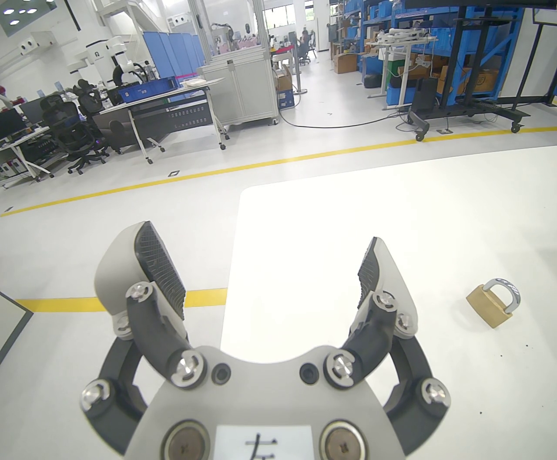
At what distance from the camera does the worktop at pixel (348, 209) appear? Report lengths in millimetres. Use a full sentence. The worktop at pixel (348, 209) sits 412 mm from the camera.
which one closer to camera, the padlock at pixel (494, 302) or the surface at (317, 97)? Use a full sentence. When the padlock at pixel (494, 302) and the surface at (317, 97) are compared by distance to the camera, the closer is the padlock at pixel (494, 302).
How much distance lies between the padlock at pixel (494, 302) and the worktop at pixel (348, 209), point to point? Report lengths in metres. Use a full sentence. Measured point to point, the padlock at pixel (494, 302) and the worktop at pixel (348, 209) are 0.251 m apart.
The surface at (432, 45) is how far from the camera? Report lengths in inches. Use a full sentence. The depth of the surface at (432, 45) is 80.5 in.
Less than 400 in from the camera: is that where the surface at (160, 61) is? Yes
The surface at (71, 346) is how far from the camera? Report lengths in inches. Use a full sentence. Looking through the camera, the surface at (71, 346) is about 42.0 in away.
